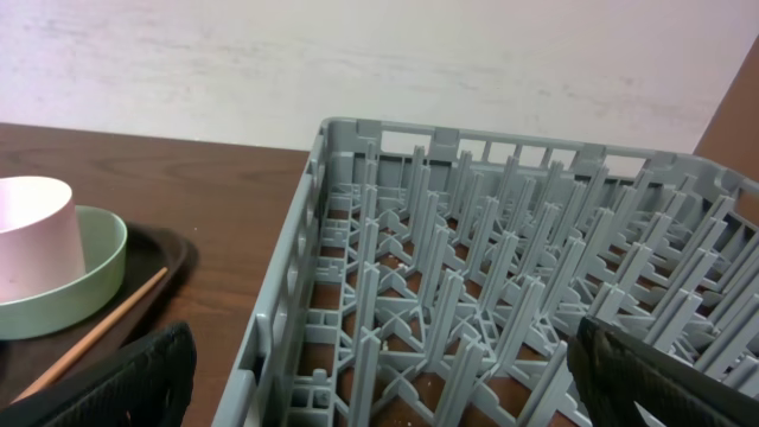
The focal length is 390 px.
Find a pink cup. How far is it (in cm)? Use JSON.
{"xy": [40, 239], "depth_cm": 24.5}
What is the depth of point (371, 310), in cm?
25.3
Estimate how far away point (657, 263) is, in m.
0.416
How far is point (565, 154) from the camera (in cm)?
47.0
